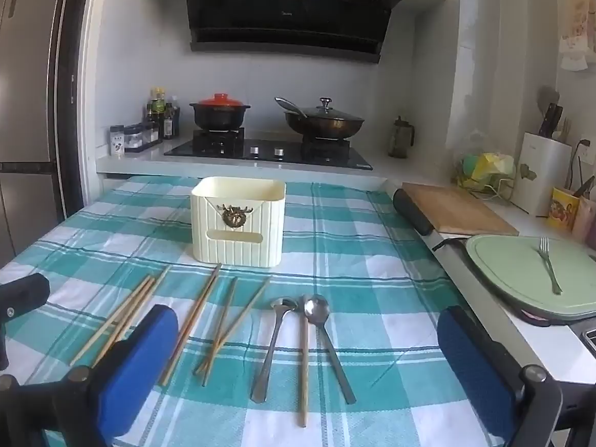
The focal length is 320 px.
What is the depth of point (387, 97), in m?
1.441
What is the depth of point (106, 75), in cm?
90.5
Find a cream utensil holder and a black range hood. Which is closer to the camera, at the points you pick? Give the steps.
Cream utensil holder: pixel (238, 215), depth ≈ 50.5 cm
Black range hood: pixel (238, 9), depth ≈ 112.4 cm
Comparison: 50.5 < 112.4
Answer: cream utensil holder
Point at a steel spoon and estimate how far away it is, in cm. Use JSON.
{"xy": [315, 305], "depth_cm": 42.6}
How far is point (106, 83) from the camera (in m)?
0.918
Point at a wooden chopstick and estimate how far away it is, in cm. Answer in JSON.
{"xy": [230, 296], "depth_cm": 44.9}
